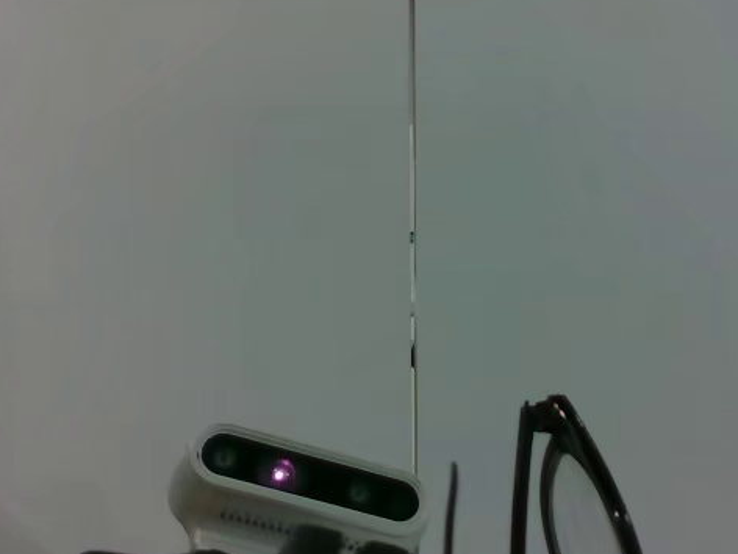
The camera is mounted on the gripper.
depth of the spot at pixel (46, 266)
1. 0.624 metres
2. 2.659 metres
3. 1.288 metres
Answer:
1.
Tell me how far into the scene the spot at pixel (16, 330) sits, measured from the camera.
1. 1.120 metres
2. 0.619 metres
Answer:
2.
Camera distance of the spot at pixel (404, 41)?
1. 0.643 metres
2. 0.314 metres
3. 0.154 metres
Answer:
1.
